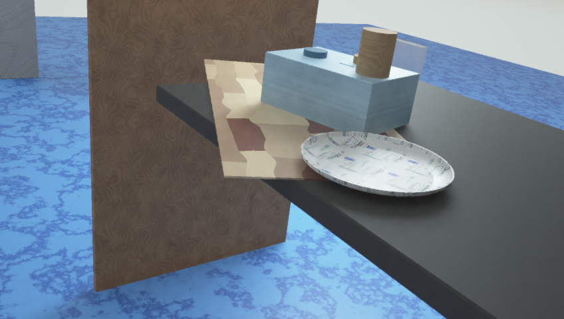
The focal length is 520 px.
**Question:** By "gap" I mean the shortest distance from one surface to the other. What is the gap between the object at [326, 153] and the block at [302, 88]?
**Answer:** 1.4 cm

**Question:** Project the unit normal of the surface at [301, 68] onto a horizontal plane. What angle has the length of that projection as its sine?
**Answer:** 90°

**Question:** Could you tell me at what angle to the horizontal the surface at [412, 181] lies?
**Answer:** 0°

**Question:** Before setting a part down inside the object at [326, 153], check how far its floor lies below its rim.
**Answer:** 1.2 cm

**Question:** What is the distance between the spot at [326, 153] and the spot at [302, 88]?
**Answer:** 15.3 cm

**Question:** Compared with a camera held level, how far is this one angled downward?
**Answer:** 22°

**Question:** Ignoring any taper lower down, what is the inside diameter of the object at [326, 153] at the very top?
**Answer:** 16.8 cm

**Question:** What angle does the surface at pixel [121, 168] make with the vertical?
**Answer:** 0°

